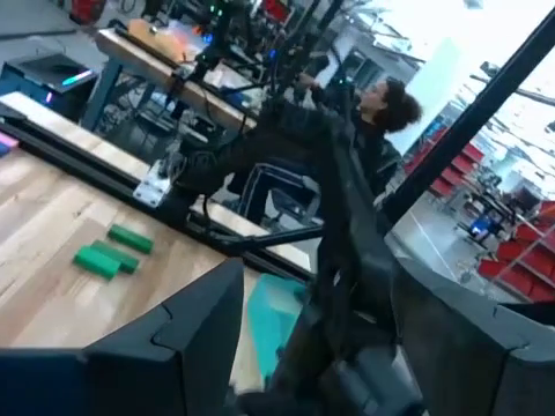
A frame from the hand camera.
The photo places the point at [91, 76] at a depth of 189 centimetres.
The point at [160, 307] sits 7 centimetres from the camera.
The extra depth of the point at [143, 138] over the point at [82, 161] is 173 centimetres.
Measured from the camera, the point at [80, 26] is 401 centimetres away.
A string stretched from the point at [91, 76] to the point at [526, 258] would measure 450 centimetres.
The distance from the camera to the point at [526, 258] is 410 centimetres.
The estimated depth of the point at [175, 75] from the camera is 161 centimetres.
